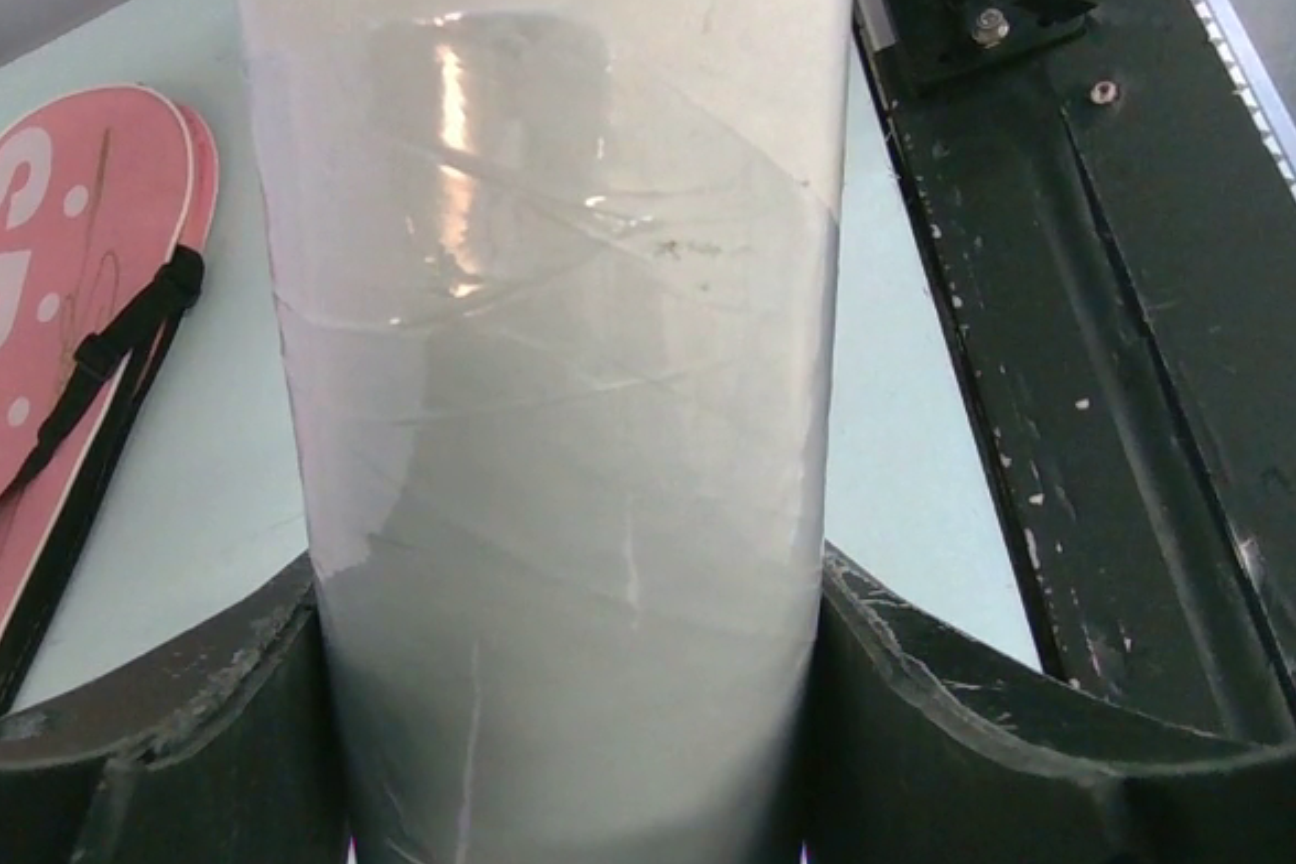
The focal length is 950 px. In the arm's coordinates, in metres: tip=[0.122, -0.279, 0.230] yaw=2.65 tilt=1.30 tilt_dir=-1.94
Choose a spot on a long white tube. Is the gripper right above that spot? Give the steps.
Long white tube: at (545, 69)
Going straight down, the gripper lands at: (586, 538)
Offset right in the image ~ 0.034 m (measured parallel to the ground, though from here the point appears left of the landing spot)
Offset up in the image ~ 0.011 m
Image right, in the arm's axes = (cos(yaw), sin(yaw)) = (cos(2.65), sin(2.65)) = (-0.882, 0.472)
Image up, in the arm's axes = (-sin(yaw), cos(yaw)) = (-0.472, -0.882)
Move = offset right * image right + offset up * image up = 0.034 * (-0.882, 0.472) + 0.011 * (-0.472, -0.882) = (-0.035, 0.006) m
New position = tip + move = (0.122, -0.279) + (-0.035, 0.006) = (0.087, -0.273) m
Distance to move = sqrt((-0.035)**2 + 0.006**2) = 0.036 m
Lined up (within 0.02 m)? 0.036 >= 0.02, so no
